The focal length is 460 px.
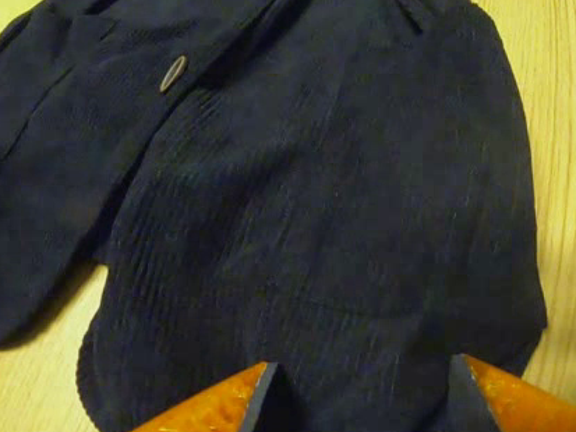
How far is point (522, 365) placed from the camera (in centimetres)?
12.7

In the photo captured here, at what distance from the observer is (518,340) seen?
0.131 metres

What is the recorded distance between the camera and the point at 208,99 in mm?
197

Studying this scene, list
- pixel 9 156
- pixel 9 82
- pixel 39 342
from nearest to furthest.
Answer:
pixel 39 342 < pixel 9 156 < pixel 9 82

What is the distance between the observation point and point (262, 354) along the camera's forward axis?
14.4 centimetres

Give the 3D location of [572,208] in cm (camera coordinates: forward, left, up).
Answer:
(15.4, -11.0, 0.4)

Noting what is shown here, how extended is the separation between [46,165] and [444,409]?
0.198m

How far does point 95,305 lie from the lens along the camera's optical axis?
0.167 meters

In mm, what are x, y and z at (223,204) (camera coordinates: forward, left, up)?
(162, 23, 5)

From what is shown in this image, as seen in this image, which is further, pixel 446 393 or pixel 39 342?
pixel 39 342

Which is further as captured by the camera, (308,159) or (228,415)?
(308,159)

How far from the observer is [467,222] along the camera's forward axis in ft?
0.491

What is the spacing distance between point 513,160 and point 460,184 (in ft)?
0.086

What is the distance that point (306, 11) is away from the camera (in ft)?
0.778

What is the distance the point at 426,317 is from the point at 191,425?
0.080 m

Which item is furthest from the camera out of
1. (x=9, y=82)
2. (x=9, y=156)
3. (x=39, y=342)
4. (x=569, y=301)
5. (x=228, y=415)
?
(x=9, y=82)

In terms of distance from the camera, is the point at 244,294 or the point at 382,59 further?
the point at 382,59

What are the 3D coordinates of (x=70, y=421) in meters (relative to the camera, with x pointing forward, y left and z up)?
(0.141, 0.084, -0.085)

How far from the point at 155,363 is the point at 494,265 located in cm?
11.9

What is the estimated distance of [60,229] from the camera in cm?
17.7

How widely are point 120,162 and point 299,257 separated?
0.092 metres

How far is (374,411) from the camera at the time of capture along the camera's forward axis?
0.125m

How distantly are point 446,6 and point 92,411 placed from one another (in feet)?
0.879
